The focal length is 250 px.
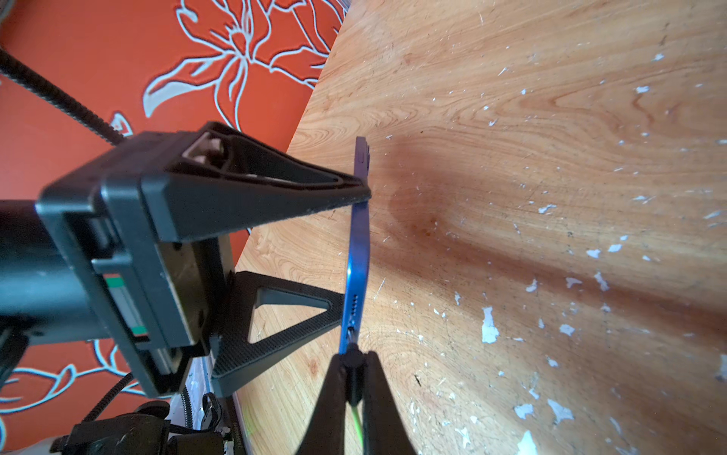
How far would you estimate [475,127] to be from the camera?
8.29 inches

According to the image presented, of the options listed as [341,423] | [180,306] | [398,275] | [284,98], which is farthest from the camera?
[284,98]

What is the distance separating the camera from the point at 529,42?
0.200 metres

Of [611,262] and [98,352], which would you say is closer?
[611,262]

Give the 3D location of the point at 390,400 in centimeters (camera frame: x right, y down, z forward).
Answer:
(1.0, 4.6, 7.1)

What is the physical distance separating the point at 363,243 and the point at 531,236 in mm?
112

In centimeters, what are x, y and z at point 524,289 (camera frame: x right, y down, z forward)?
(9.7, 3.5, 14.6)

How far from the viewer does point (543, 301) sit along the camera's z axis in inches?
5.42

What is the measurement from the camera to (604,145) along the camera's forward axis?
0.141 m

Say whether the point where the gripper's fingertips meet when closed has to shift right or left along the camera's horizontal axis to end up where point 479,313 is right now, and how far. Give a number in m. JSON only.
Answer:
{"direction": "right", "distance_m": 0.077}

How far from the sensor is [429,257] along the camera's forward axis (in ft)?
0.655

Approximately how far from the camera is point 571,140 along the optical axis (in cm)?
15.5

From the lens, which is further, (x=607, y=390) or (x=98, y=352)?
(x=98, y=352)

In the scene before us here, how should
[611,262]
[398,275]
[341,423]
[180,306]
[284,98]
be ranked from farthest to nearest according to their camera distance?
1. [284,98]
2. [398,275]
3. [611,262]
4. [180,306]
5. [341,423]

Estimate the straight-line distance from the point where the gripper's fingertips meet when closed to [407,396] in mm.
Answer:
106

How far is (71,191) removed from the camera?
0.075 metres

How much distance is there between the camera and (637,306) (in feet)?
0.369

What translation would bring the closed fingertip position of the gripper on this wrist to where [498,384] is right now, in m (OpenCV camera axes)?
(0.078, 0.032, 0.045)

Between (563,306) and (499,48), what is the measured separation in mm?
203

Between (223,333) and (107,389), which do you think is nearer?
(223,333)

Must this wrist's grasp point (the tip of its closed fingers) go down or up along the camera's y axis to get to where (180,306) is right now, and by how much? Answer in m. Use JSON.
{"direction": "up", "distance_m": 0.021}

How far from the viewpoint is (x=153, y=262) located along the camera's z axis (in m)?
0.086

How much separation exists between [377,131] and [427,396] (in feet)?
0.864

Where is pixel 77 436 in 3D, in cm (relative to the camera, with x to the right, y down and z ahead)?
(-26.1, 18.6, 23.7)

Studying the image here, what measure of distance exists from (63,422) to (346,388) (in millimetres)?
716

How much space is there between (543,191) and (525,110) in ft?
0.210

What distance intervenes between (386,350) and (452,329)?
0.193 ft
